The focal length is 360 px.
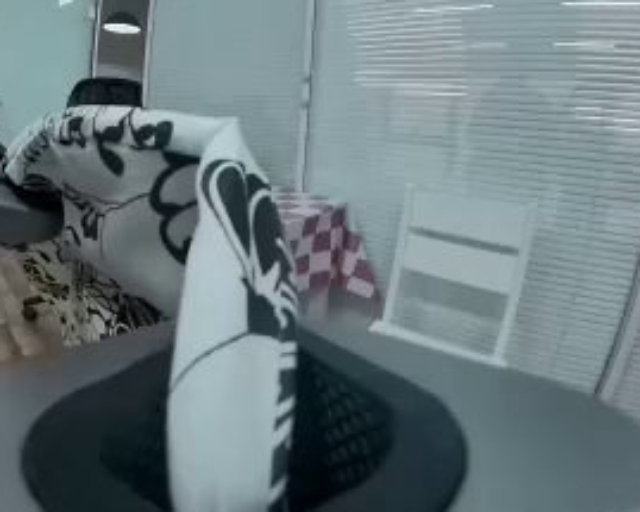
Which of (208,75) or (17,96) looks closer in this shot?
(208,75)

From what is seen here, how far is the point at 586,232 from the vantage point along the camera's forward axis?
2.977 feet

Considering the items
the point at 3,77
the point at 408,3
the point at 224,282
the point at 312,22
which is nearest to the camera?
the point at 224,282

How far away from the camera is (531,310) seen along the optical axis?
1046mm

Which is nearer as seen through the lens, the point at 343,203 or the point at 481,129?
the point at 481,129

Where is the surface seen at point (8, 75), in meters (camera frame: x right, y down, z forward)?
(-2.086, -1.075, 1.627)

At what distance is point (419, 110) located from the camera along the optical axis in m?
1.03

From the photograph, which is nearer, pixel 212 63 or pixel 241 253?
pixel 241 253

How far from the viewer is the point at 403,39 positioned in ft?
3.21

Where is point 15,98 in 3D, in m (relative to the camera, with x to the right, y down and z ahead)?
(-2.063, -0.935, 1.730)

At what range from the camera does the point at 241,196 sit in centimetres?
8.6

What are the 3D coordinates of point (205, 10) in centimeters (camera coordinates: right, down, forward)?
(-51.1, -110.9, 132.3)

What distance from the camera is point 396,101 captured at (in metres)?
1.05

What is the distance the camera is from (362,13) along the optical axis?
3.298 ft

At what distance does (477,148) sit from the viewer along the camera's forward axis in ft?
3.24

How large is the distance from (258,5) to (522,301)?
1415 mm

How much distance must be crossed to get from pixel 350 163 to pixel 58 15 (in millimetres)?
2414

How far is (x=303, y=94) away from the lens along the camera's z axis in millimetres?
1194

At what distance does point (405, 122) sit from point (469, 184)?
0.27 metres

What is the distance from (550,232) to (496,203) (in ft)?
0.62

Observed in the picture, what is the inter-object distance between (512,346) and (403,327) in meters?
0.35

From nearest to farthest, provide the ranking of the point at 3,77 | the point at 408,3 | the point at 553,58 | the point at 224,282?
the point at 224,282 < the point at 553,58 < the point at 408,3 < the point at 3,77

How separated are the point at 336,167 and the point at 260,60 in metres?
0.54
